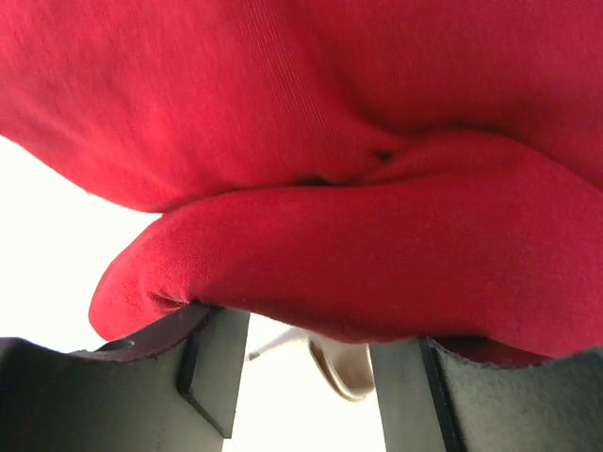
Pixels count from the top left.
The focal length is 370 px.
Question: I'd like the distance from the camera to the point at [421, 57]. Give it in centimetres. Tell me briefly.
Answer: 9.9 cm.

Question: I'd like the distance from the camera to the point at [147, 432]. Give it in centimetres. Tell me briefly.
Answer: 6.2 cm.

Question: I'd like the distance from the camera to the point at [64, 217]. Give it in centimetres. Tell me briefly.
Answer: 23.4 cm.

Question: I'd like the distance from the camera to the point at [268, 235]. Give it in centimetres. Tell me briefly.
Answer: 11.4 cm.

Question: I'd like the distance from the camera to the point at [271, 221]. Give it in centimetres. Tell me briefly.
Answer: 11.7 cm.

Question: I'd like the distance from the camera to the point at [177, 327]. Give it in centimetres. Tell me briefly.
Answer: 8.6 cm.

Question: what is distance of the point at [468, 341] to the camera
Give it in centimetres. Answer in a sentence.
Answer: It's about 7.7 cm away.

